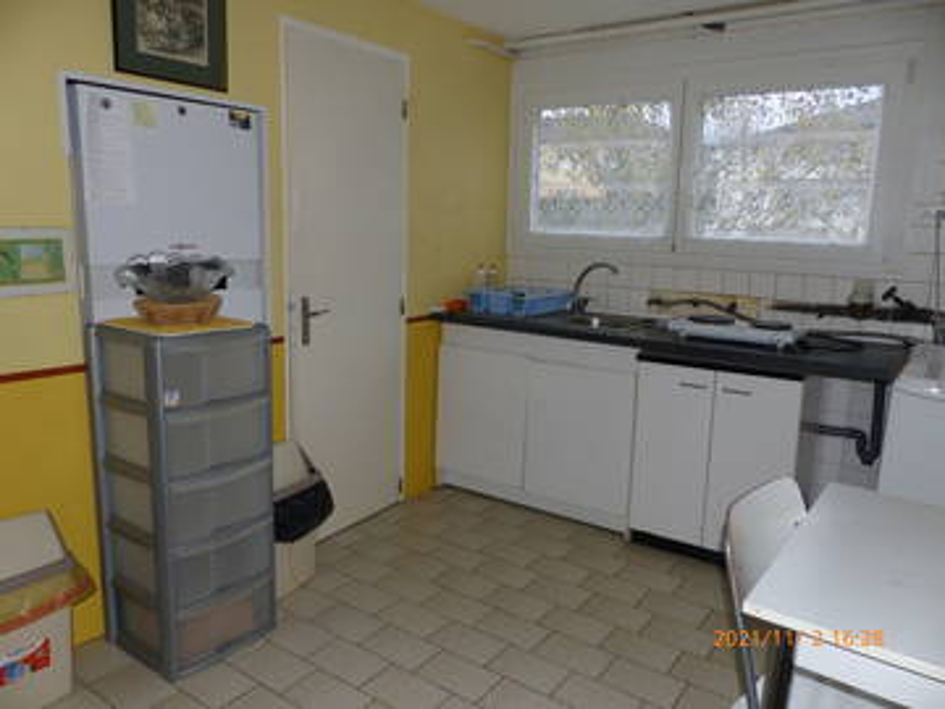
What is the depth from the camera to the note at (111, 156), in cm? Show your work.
Edge pixels: (111, 97), (111, 203)
Actual size across the line of sight ≈ 29.9 cm
Size in the image = 203 - 97 = 106 px
Focal length ≈ 680 px
Depth = focal length × actual size / size in the image = 680 × 29.9 / 106 = 191.8 cm
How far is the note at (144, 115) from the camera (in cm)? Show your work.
Edge pixels: (144, 100), (144, 127)
Actual size across the line of sight ≈ 7.8 cm
Size in the image = 127 - 100 = 27 px
Depth = focal length × actual size / size in the image = 680 × 7.8 / 27 = 196.4 cm
